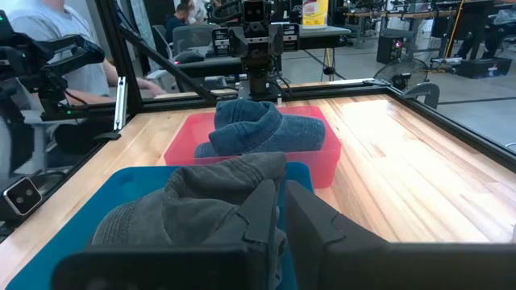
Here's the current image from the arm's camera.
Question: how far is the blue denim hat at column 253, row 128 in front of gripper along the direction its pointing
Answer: Roughly 0.278 m.

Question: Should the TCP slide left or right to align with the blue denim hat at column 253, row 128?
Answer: Left.

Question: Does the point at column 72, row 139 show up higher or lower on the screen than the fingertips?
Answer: Higher.

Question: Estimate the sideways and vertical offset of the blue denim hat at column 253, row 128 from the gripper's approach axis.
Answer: Left: 0.015 m, down: 0.056 m.

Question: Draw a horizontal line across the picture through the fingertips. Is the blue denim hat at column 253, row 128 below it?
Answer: No.

